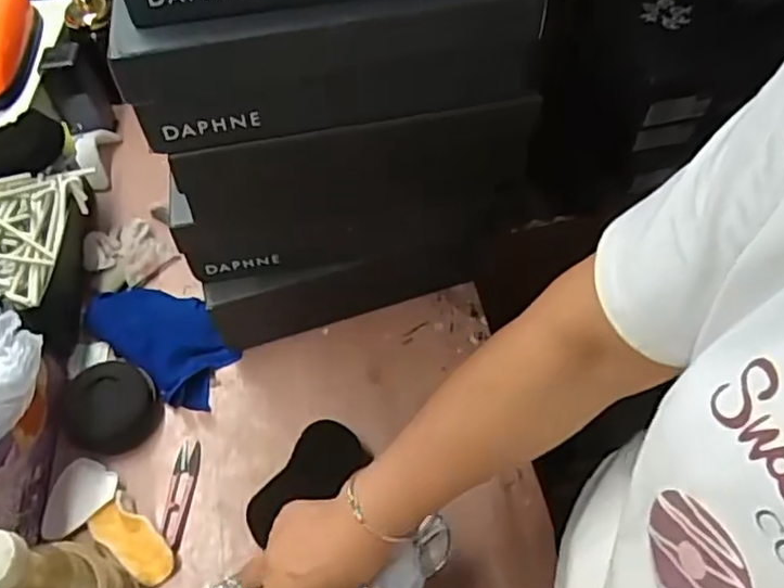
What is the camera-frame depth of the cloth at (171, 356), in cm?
73.7
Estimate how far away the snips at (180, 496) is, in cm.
64.6
